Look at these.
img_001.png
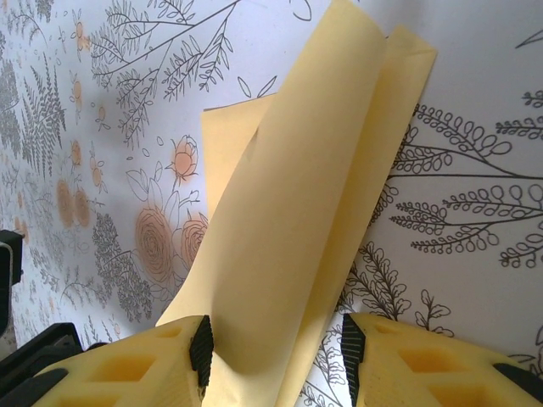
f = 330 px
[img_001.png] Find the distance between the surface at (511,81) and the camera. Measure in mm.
64
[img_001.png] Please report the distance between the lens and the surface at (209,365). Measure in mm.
89
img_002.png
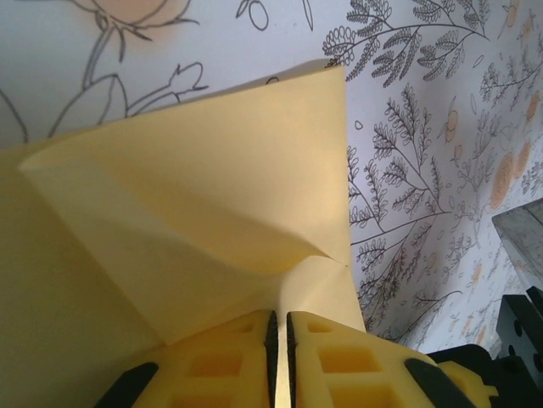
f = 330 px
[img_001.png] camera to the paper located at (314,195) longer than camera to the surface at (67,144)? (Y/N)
N.
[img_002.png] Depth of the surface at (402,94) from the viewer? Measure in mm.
111
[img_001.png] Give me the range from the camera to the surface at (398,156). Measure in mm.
81
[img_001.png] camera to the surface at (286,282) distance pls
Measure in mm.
94
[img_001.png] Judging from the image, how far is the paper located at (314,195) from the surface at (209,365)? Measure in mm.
54
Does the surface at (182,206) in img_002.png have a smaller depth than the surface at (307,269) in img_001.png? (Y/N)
Y.
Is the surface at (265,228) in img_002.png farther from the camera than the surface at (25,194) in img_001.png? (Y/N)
N.
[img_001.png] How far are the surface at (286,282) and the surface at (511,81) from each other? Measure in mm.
69
